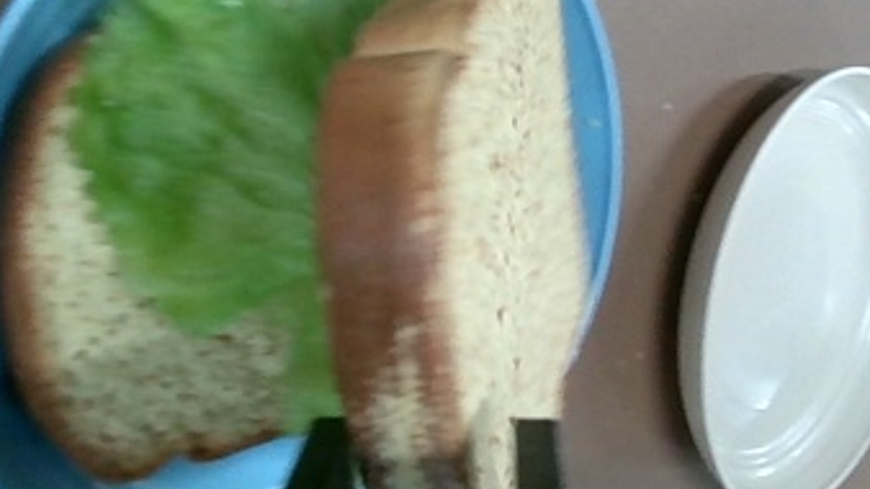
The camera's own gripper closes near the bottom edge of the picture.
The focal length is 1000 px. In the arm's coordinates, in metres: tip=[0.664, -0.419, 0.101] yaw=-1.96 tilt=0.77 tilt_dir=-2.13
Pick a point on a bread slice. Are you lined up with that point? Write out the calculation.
Bread slice: pixel (132, 395)
Where the gripper would land if lowered vertically: (198, 329)
Error right in the picture ≈ -0.012 m
Error up in the picture ≈ -0.015 m
Picture right, in the arm's axes = (cos(yaw), sin(yaw)) = (cos(-1.96), sin(-1.96)) = (-0.379, -0.925)
Picture up, in the arm's axes = (-sin(yaw), cos(yaw)) = (0.925, -0.379)
Move = error right × picture right + error up × picture up = -0.012 × (-0.379, -0.925) + (-0.015) × (0.925, -0.379) = (-0.009, 0.017) m
New position = tip + move = (0.664, -0.419) + (-0.009, 0.017) = (0.655, -0.402) m
Length of the move = √((-0.009)² + 0.017²) = 0.019 m
Lined up (within 0.02 m)? 0.019 < 0.02, so yes
